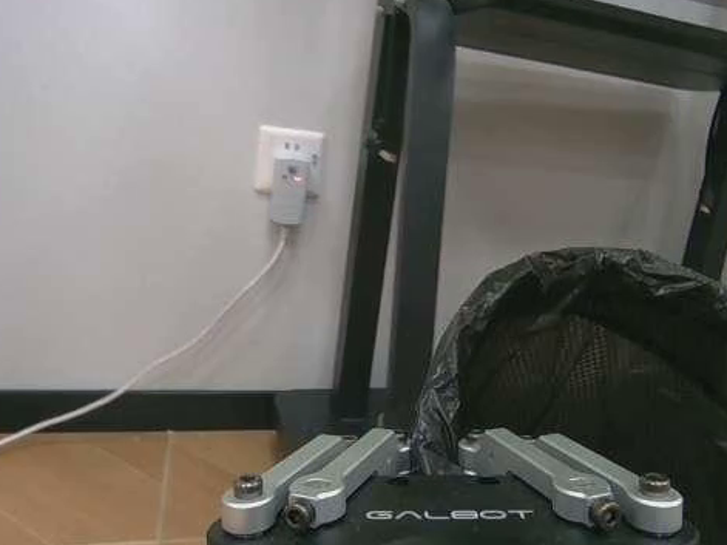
The bin at 644,366 to the point at 192,54, how far?
Looks like 66.4 cm.
In three-dimensional space, how far apart are the point at 366,321 and the point at 559,199?
About 38.0 cm.
the depth at the bin at 644,366?
The camera is 27.1 cm from the bin at 644,366.
How far away does the point at 576,433 sit from the point where this was shot?
It's about 27.0 cm away.
Judging by depth only, is the point at 366,321 nearer to the viewer than the point at 559,199? True or false?
true
